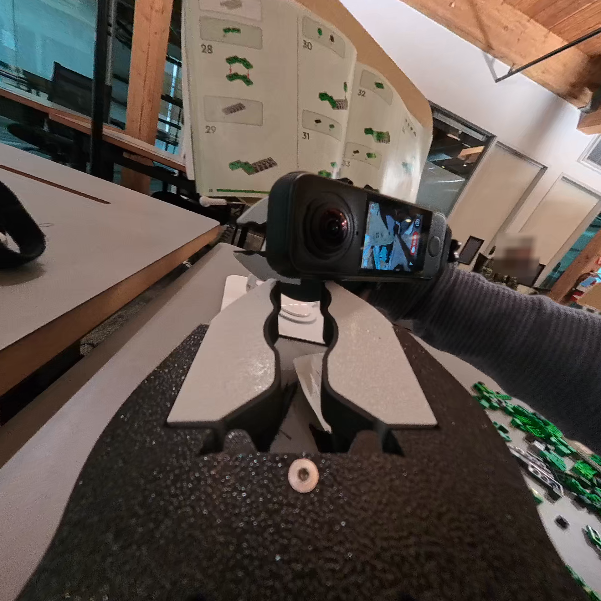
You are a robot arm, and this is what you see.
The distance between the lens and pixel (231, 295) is 39.0 cm.
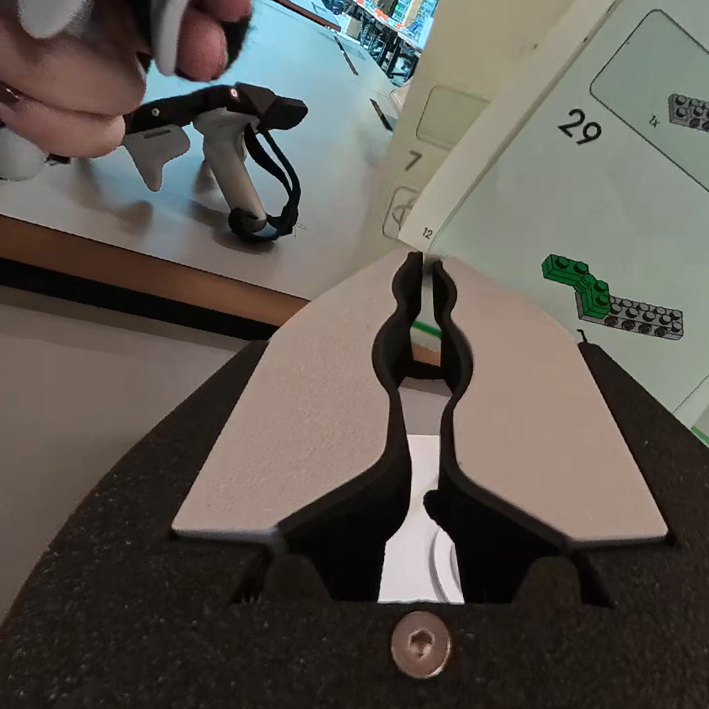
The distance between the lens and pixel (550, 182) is 11.9 cm.
